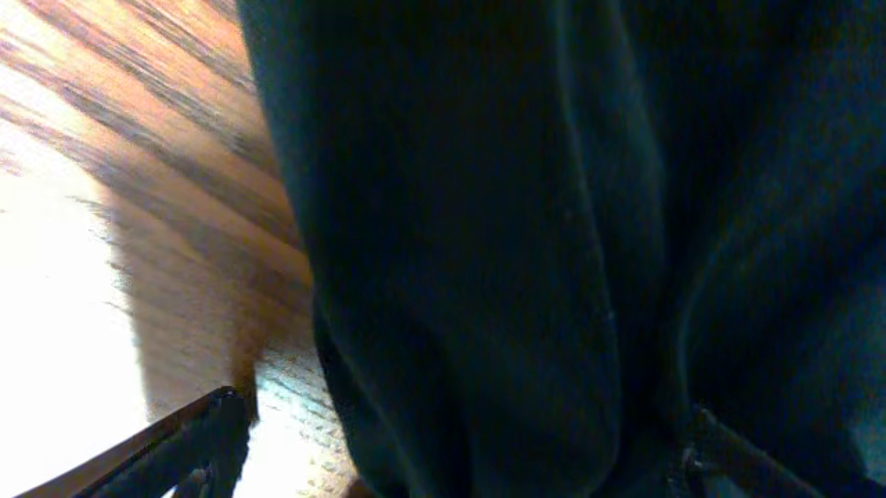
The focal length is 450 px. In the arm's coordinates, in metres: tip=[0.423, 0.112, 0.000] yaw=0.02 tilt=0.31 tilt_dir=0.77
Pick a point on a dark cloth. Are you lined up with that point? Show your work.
Dark cloth: at (586, 170)
Where the gripper would land: (438, 401)
Gap right in the image ≈ 0.030 m
Gap up in the image ≈ 0.049 m
Image right, in the arm's axes = (cos(yaw), sin(yaw)) = (cos(0.02), sin(0.02)) = (1.000, 0.020)
Image up, in the arm's axes = (-sin(yaw), cos(yaw)) = (-0.020, 1.000)
Move = gap right × image right + gap up × image up = 0.030 × (1.000, 0.020) + 0.049 × (-0.020, 1.000) = (0.029, 0.050) m
Goal = tip + move = (0.423, 0.112) + (0.029, 0.050) = (0.452, 0.162) m
Length of the move = √(0.029² + 0.050²) = 0.058 m
Lined up (within 0.02 m)? 0.058 ≥ 0.02, so no
